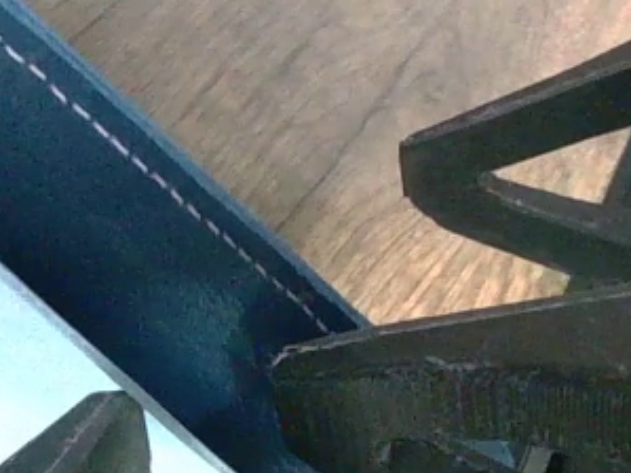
- depth from camera for the spot at 342,199
Answer in millimeters.
- approximately 182 mm
- Depth of the spot at 41,161 from the viewer? Answer in millimeters.
- approximately 97 mm
- From this vantage point, how far off is the card holder at 74,193? Answer in millimeters.
- approximately 99 mm
- What depth would a depth sensor at the camera report for the spot at 294,393? Answer in millimeters.
- approximately 101 mm
